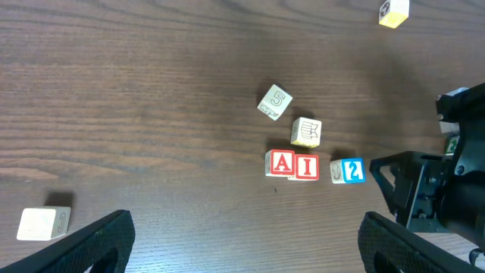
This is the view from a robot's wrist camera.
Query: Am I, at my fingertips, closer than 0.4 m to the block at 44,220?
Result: yes
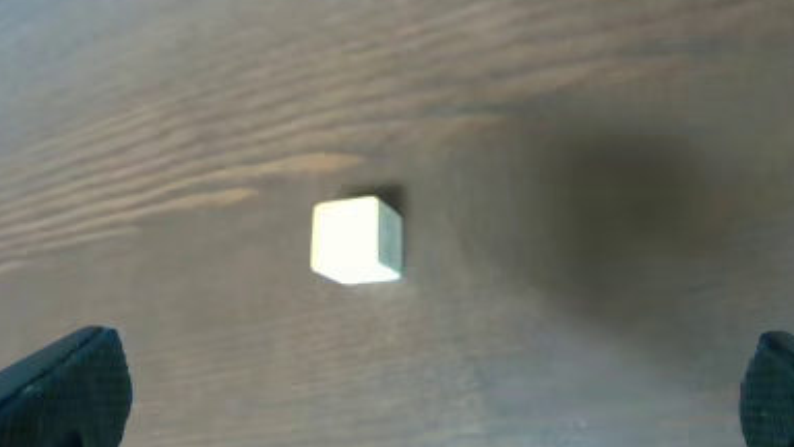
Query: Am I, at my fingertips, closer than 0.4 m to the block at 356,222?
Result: yes
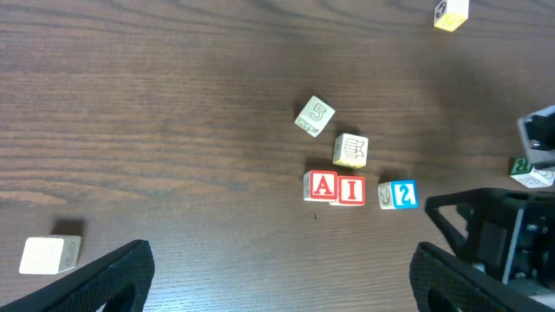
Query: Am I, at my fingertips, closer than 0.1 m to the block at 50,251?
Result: no
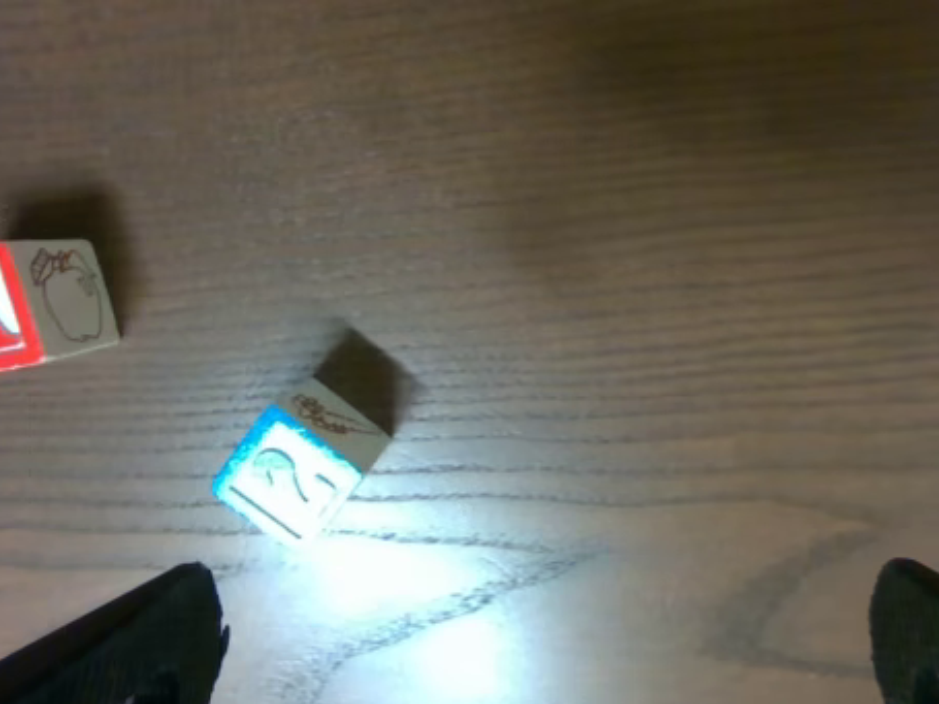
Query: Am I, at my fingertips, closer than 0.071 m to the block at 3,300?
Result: no
